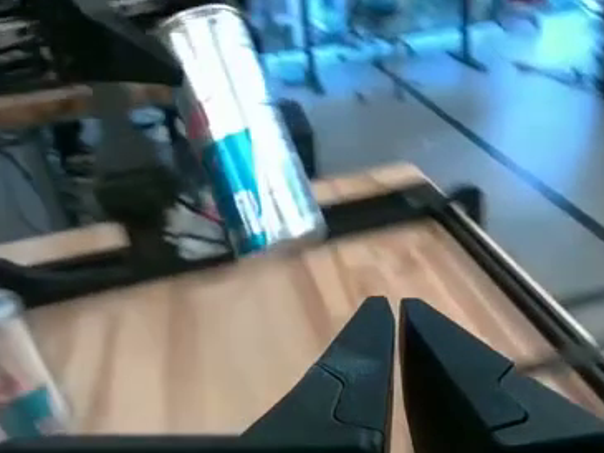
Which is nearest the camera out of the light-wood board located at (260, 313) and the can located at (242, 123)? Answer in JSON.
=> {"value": "can"}
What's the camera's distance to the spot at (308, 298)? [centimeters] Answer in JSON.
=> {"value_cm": 60.7}
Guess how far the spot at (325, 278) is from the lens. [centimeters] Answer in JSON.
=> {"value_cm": 63.8}
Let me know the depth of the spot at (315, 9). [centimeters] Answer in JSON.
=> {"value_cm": 452.8}
